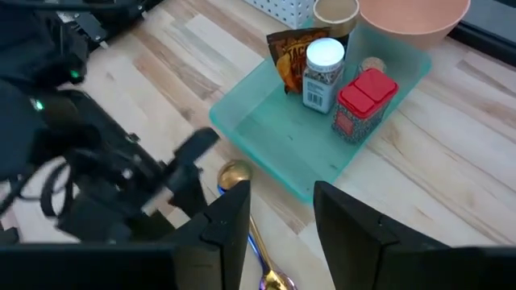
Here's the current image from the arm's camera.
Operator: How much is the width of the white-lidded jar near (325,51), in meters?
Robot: Maybe 0.047 metres.
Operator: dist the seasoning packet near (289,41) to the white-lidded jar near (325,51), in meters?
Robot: Best guess: 0.049 metres.
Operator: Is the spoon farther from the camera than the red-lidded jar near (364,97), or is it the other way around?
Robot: The more distant is the spoon.
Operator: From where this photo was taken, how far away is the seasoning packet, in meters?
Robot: That's 0.334 metres.
